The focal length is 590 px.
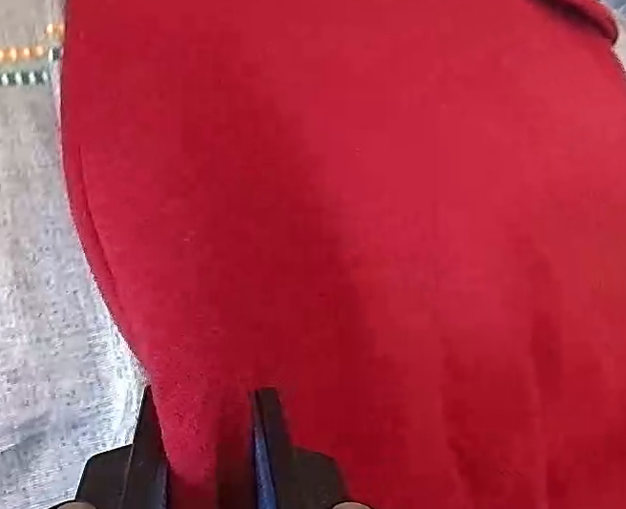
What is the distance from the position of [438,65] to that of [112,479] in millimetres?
208

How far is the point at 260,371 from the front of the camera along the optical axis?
13.6 centimetres

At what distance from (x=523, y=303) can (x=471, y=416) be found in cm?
5.3

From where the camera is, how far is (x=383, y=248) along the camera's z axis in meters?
0.17

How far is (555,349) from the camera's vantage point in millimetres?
211

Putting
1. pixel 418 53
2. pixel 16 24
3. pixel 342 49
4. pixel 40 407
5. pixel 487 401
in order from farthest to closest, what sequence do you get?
pixel 418 53 > pixel 342 49 > pixel 487 401 > pixel 16 24 > pixel 40 407

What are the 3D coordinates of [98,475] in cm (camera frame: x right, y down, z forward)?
(-3.4, 3.6, 8.6)

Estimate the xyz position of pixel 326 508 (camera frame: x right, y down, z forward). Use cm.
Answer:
(0.3, 3.8, 8.3)

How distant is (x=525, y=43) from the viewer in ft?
0.97

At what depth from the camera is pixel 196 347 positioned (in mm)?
129

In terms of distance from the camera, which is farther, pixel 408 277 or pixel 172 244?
pixel 408 277

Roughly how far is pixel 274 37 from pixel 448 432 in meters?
0.14

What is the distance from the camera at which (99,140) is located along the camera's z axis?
0.14m

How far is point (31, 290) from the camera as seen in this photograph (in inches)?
4.93

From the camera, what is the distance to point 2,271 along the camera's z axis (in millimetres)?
123

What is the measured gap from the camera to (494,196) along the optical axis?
0.721 ft

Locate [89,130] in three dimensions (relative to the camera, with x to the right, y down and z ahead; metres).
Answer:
(-0.056, -0.032, 0.139)

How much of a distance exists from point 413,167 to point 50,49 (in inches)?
4.81

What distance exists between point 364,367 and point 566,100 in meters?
0.22

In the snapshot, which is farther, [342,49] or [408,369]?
[342,49]

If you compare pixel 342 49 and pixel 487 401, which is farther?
pixel 342 49

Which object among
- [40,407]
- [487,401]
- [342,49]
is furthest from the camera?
[342,49]

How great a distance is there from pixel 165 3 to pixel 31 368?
0.390ft
